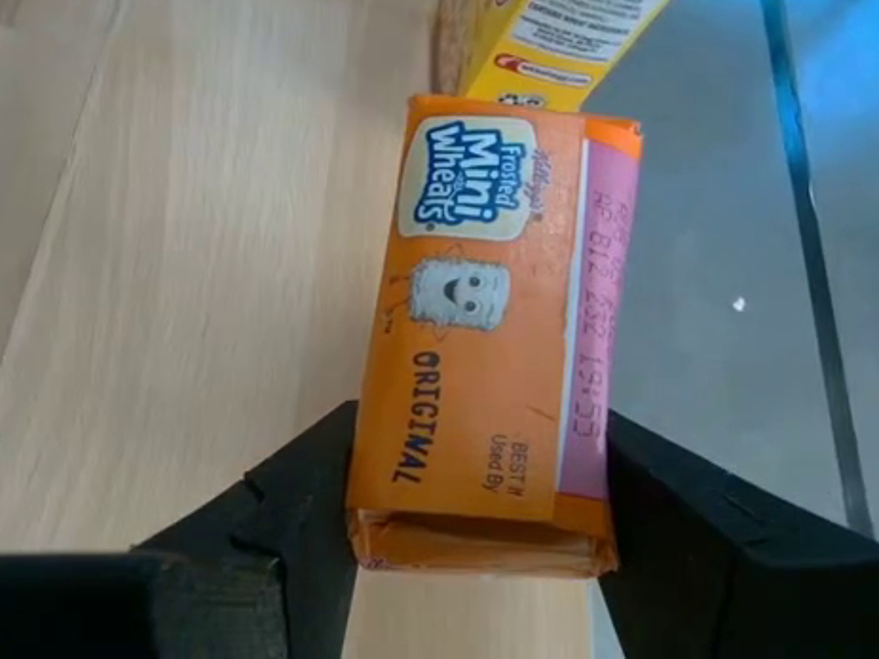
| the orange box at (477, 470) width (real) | 1.3 inches |
